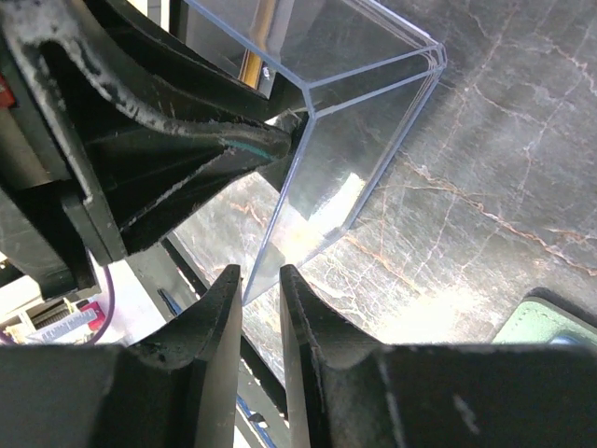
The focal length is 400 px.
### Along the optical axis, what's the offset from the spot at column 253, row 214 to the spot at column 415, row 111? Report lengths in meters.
-0.096 m

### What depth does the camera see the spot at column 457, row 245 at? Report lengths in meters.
0.149 m

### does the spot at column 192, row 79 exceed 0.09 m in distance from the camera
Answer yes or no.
yes

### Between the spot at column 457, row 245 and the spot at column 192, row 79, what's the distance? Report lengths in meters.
0.107 m

